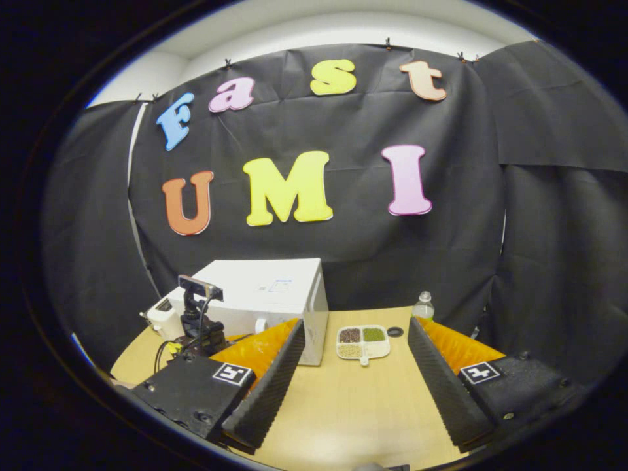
### I need the actual distance from the surface at (x=489, y=204) to the divided food tray at (x=362, y=342), not the on-screen one. I need it in millimetres. Number only.
789

### Give me the range from the camera to the surface at (x=492, y=307). I need it in millimetres. Number only.
669

### Please tell me the depth of the surface at (x=231, y=234) as seen from the camera. I need it in millimetres. Number only.
868

### Tell me how far into the scene the divided food tray at (x=362, y=342) sits, measured from the camera. I need it in millimetres. Number only.
539

### the camera and the surface at (x=314, y=269) more than 300 mm apart?
yes

### Straight-line distance, the surface at (x=449, y=151) to the surface at (x=241, y=177) in millimetres? Number only.
860

### Along the viewing direction, how far away is the surface at (x=449, y=151) in millimetres? Number only.
647

### In this picture, how far from the camera is the surface at (x=489, y=204) in millimetres? Number only.
632

